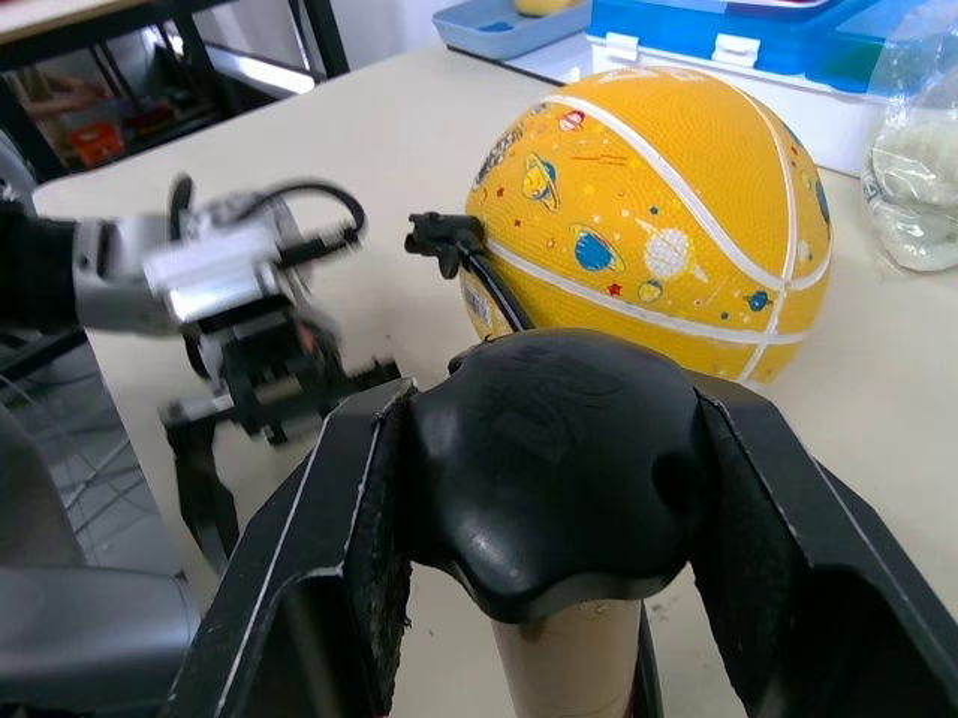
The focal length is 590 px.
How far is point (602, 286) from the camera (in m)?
0.22
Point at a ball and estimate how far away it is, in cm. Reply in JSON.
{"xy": [650, 205], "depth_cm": 21.4}
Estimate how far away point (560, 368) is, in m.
0.08
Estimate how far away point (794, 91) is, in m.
0.45
